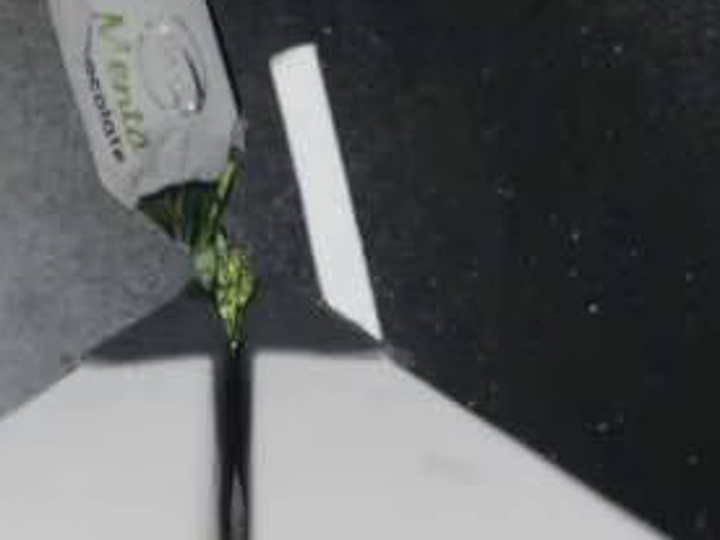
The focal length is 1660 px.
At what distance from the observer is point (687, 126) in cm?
32.7

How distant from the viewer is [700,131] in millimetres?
327

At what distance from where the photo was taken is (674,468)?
0.320 m

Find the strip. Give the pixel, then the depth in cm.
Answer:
(319, 191), 33.2 cm

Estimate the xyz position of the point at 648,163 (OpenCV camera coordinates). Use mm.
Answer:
(55, -20, 327)

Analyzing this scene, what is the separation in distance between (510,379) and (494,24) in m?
0.070

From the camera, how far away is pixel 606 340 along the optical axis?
32.4 centimetres

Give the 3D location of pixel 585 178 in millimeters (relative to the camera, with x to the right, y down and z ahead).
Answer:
(43, -18, 328)

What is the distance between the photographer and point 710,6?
32.9 cm

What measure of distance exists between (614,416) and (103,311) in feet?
0.337

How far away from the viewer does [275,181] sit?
0.334 m

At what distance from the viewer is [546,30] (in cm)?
33.2

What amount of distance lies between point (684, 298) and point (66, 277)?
122 mm

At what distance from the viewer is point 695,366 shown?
0.322m

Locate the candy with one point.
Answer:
[136,84]

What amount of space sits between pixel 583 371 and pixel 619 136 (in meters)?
0.046
